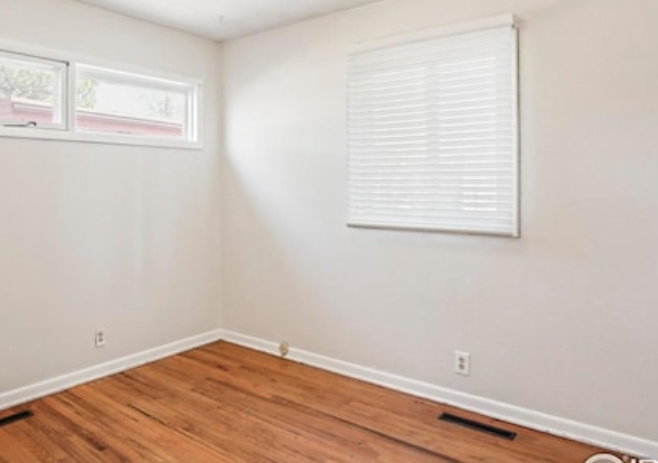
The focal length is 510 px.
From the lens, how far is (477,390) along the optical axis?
3.16 m

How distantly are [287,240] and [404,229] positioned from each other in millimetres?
973

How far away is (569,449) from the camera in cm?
275

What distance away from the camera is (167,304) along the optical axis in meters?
3.86

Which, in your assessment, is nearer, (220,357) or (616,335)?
(616,335)

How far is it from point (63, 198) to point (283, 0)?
1925 mm

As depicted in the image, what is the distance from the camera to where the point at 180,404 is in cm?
304

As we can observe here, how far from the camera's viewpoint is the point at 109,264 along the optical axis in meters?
3.41

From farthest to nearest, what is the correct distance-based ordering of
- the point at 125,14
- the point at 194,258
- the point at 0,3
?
the point at 194,258
the point at 125,14
the point at 0,3

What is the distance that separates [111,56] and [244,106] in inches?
43.8

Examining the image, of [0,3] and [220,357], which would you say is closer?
[0,3]

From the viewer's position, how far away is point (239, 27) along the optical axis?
3.75 meters

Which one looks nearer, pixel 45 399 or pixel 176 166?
pixel 45 399

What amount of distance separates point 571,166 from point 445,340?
1.24 m

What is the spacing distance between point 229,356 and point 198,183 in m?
1.39

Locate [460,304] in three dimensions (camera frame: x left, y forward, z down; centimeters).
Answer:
(-77, 318, 43)

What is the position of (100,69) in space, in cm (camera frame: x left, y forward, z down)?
(157, 328, -112)

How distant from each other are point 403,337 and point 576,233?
1.21 meters

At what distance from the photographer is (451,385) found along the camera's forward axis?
325 centimetres

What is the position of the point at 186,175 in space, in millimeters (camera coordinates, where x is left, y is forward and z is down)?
(1144, 3932, -450)

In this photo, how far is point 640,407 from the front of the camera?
2717mm

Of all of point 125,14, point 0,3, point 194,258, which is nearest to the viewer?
point 0,3

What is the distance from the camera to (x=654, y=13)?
2.54 m
